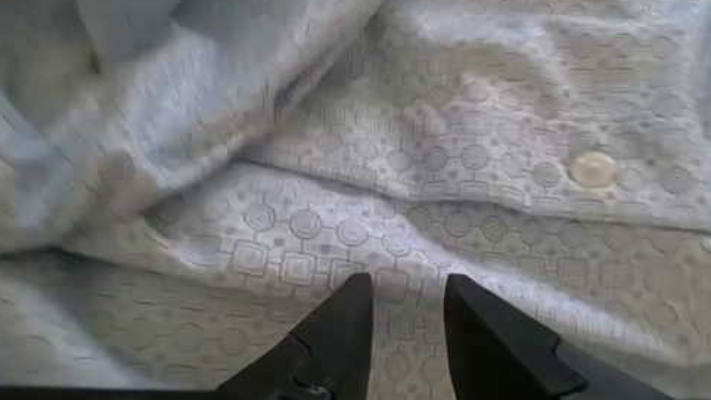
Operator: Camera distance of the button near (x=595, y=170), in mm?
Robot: Approx. 132 mm.
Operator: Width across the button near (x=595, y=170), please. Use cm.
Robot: Approx. 1.3 cm.
